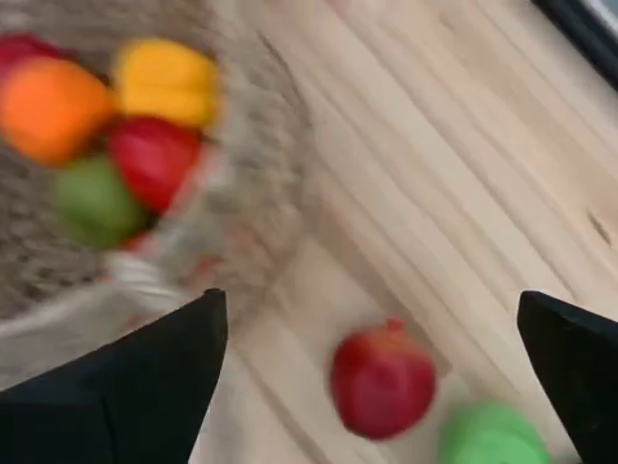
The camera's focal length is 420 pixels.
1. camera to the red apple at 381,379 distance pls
Around 28.6 centimetres.
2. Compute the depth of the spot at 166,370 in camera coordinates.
Around 7.6 centimetres.
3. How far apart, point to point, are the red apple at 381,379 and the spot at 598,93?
Around 30.1 centimetres.
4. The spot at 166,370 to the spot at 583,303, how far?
Around 35.7 centimetres.
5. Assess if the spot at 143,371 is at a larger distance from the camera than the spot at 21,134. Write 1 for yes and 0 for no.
0
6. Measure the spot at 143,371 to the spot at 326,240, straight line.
Around 29.9 centimetres.
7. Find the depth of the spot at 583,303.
Around 32.5 centimetres.
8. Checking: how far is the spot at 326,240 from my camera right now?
Around 36.5 centimetres.
